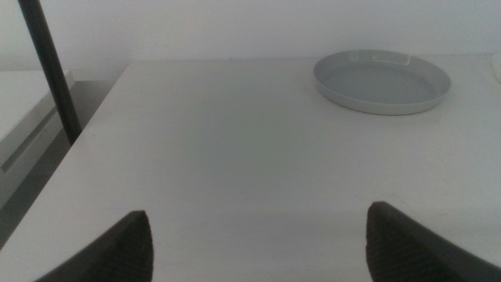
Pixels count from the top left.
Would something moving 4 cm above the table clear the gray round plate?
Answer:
Yep
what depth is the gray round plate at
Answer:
The camera sees the gray round plate at a depth of 54.1 cm.
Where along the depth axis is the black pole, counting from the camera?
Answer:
Along the camera's viewing axis, the black pole is 36.3 cm out.
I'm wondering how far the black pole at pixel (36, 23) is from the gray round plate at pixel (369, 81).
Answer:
The distance of the gray round plate at pixel (369, 81) from the black pole at pixel (36, 23) is about 43.8 cm.
